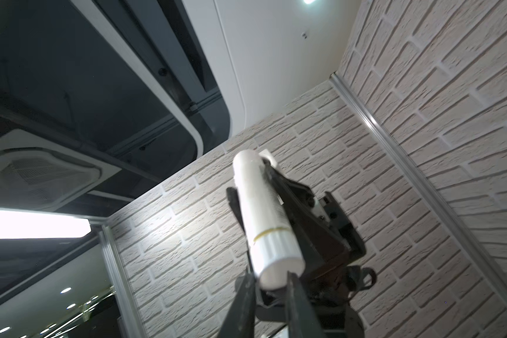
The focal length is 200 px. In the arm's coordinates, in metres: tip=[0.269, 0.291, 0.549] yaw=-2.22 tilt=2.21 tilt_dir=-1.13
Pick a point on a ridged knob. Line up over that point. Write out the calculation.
Ridged knob: pixel (276, 247)
Spot straight below the gripper: (273, 285)
Offset right in the picture ≈ 0.010 m
Offset up in the picture ≈ -0.010 m (measured parallel to the ground, though from here the point appears above the landing spot)
Picture right, in the arm's axes = (cos(yaw), sin(yaw)) = (cos(-2.22), sin(-2.22)) = (-0.605, -0.797)
Picture up, in the arm's axes = (-sin(yaw), cos(yaw)) = (0.797, -0.605)
Move = offset right × picture right + offset up × picture up = 0.010 × (-0.605, -0.797) + (-0.010) × (0.797, -0.605) = (-0.014, -0.002) m
Goal = tip + move = (0.269, 0.291) + (-0.014, -0.002) = (0.255, 0.289) m
Length of the move = √((-0.014)² + (-0.002)²) = 0.014 m
Already lined up (within 0.02 m)? 0.014 < 0.02, so yes
